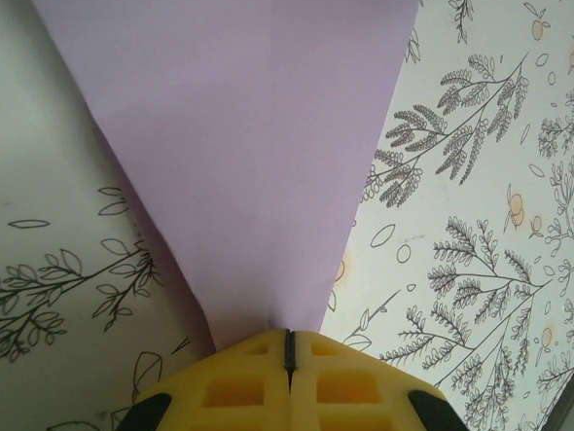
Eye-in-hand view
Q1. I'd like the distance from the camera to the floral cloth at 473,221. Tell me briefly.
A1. It's about 0.139m away.

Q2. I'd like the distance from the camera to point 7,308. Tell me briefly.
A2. It's about 0.065m away.

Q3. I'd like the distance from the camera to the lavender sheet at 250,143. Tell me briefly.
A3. It's about 0.085m away.

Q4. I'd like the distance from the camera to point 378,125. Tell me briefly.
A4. It's about 0.110m away.

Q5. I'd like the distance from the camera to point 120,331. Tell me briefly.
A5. It's about 0.075m away.

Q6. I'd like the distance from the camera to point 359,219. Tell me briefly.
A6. It's about 0.109m away.

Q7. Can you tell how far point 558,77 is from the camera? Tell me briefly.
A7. Approximately 0.170m.

